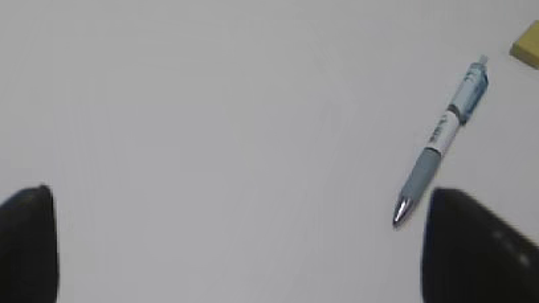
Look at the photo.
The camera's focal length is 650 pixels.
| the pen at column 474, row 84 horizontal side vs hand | right |
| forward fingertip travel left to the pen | 29.9 cm |
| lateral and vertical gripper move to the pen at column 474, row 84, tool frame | 16.3 cm right / 9.8 cm down |
